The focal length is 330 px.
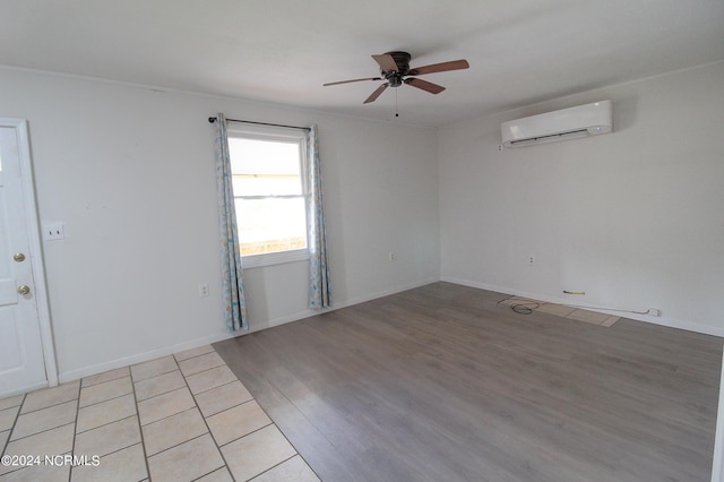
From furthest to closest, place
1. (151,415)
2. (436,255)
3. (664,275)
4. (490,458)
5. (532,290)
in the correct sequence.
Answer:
(436,255), (532,290), (664,275), (151,415), (490,458)

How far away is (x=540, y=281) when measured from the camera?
4488 millimetres

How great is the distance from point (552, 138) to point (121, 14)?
4.24 m

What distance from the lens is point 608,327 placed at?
352 centimetres

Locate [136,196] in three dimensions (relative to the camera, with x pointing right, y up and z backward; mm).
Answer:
(-2065, 409, -3061)

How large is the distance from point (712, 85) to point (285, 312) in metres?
4.84

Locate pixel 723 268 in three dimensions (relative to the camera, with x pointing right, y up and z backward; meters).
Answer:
(3.40, -0.26, -3.15)

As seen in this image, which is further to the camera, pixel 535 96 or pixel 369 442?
pixel 535 96

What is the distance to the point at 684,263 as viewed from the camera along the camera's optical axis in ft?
11.0

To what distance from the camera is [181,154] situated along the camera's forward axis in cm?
326

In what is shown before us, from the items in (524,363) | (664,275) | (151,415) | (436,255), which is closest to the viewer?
(151,415)

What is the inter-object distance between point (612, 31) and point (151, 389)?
435cm

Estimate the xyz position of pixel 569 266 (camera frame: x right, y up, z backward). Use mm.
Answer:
(2594, -318, -4180)

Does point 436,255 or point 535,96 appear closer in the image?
point 535,96

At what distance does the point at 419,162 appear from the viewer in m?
5.33

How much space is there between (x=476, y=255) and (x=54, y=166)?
5016mm

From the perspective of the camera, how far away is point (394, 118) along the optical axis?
185 inches

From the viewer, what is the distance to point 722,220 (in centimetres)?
312

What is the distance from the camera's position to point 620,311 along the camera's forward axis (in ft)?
12.5

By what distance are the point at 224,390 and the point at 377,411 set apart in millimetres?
1217

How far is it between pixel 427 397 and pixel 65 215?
128 inches

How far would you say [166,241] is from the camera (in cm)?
323

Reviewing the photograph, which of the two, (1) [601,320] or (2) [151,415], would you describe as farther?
(1) [601,320]
